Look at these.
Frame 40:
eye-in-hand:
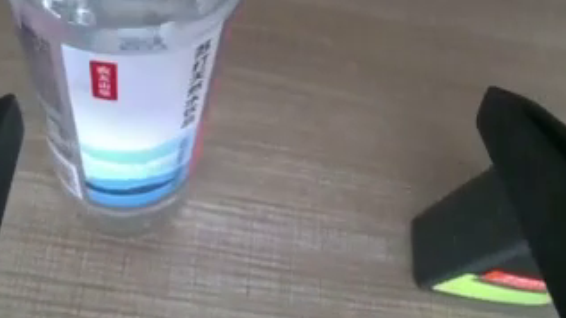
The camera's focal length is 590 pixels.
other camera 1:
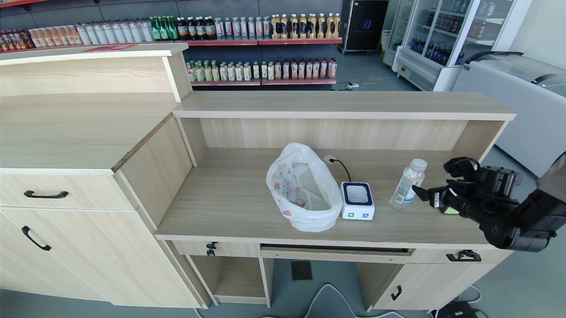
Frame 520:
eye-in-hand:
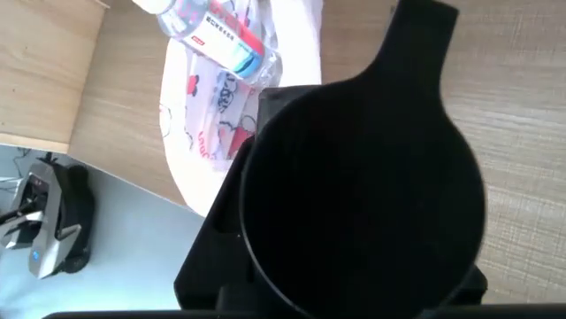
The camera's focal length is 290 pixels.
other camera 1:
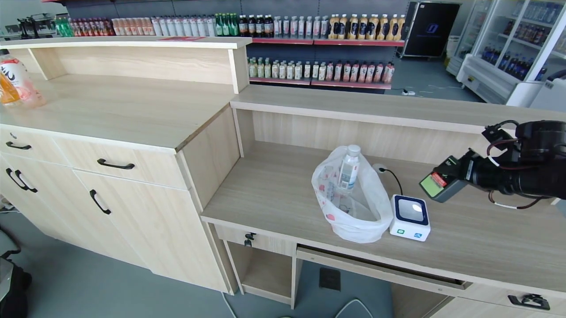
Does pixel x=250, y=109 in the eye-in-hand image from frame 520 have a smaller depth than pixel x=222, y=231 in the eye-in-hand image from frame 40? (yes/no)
No.
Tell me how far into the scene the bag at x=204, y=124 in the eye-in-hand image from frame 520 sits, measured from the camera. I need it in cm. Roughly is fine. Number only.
41
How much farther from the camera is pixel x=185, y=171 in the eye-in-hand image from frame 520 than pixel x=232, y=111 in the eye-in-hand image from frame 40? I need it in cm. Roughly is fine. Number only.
6
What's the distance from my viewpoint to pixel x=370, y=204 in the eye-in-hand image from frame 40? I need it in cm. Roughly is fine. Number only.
28
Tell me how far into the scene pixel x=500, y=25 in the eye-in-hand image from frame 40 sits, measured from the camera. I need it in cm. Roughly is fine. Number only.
35
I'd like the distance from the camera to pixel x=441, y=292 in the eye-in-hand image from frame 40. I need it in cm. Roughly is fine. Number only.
27
